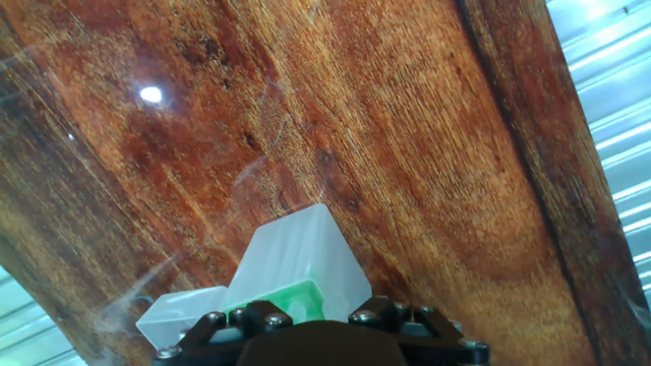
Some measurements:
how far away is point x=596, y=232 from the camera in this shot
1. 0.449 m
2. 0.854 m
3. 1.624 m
1.
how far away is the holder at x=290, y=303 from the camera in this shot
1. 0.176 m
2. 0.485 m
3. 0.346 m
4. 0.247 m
3.
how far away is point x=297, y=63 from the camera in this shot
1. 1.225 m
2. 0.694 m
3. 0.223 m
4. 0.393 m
4.
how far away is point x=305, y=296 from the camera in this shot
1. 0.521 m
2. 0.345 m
2.
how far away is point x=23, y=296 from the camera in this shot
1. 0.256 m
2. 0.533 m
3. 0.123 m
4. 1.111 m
2.
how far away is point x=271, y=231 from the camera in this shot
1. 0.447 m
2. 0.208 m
1.
